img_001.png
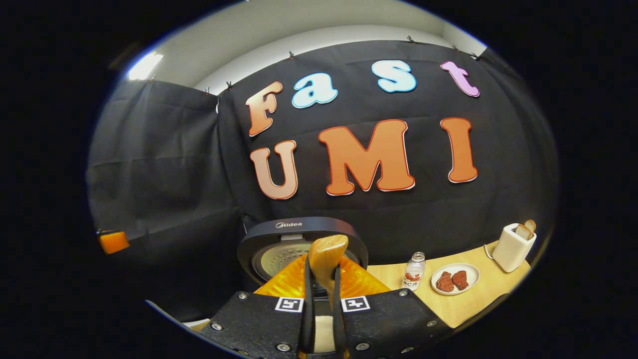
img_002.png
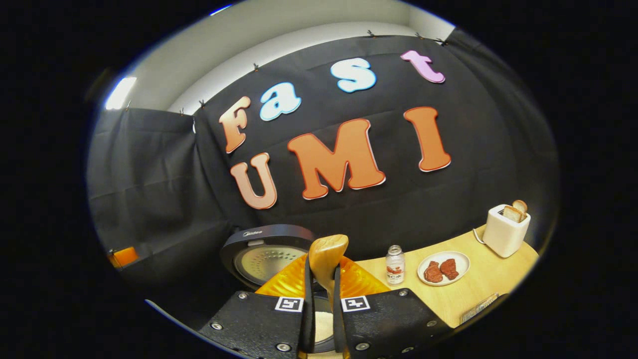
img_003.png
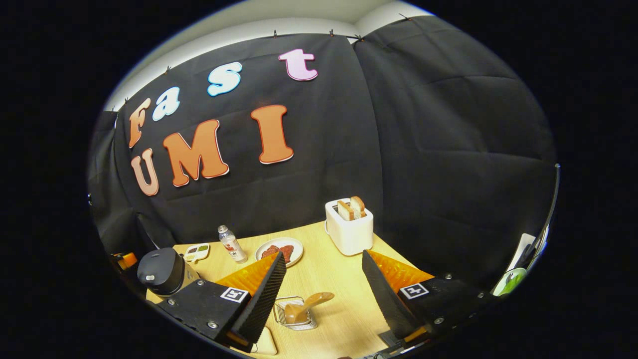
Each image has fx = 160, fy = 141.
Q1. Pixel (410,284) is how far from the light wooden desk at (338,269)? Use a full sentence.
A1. A string stretched from the light wooden desk at (338,269) to pixel (410,284) would measure 45.7 cm.

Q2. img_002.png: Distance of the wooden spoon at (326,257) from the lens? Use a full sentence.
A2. The wooden spoon at (326,257) has a depth from the camera of 10.7 cm.

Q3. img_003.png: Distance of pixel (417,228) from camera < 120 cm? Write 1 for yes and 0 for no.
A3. 1

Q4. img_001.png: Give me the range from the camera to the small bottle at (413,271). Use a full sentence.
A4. The small bottle at (413,271) has a depth from the camera of 34.6 cm.

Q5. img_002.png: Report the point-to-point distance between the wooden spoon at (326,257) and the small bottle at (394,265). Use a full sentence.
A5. The segment joining the wooden spoon at (326,257) and the small bottle at (394,265) has a length of 42.5 cm.

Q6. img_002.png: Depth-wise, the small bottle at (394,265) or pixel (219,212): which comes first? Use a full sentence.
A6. In the depth comparison of the small bottle at (394,265) and pixel (219,212), the closer one is the small bottle at (394,265).

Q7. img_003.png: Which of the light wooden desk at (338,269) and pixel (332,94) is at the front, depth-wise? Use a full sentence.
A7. Out of the light wooden desk at (338,269) and pixel (332,94), closest to the camera is the light wooden desk at (338,269).

